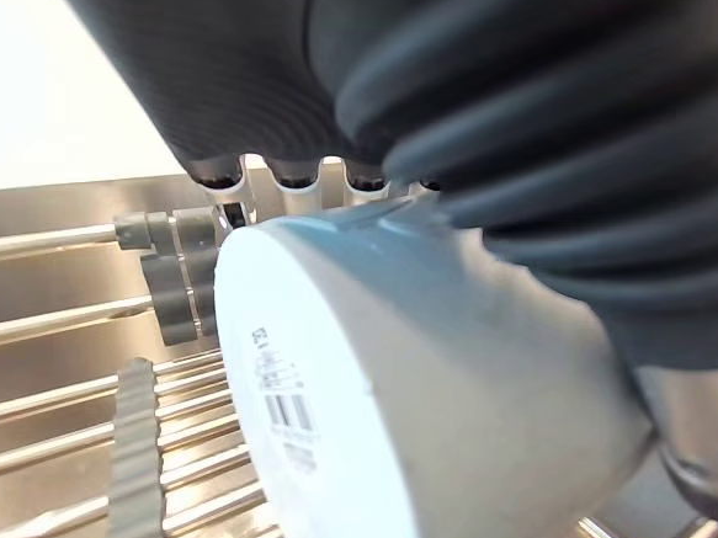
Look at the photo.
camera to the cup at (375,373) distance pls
2.5 inches
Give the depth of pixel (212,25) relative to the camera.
2.6 inches
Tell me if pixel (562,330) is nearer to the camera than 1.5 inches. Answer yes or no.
No
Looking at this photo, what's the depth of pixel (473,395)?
2.6 inches
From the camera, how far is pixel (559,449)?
2.7 inches
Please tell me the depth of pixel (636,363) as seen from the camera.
2.7 inches
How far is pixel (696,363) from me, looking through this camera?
2.4 inches
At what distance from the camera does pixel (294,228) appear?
3.1 inches
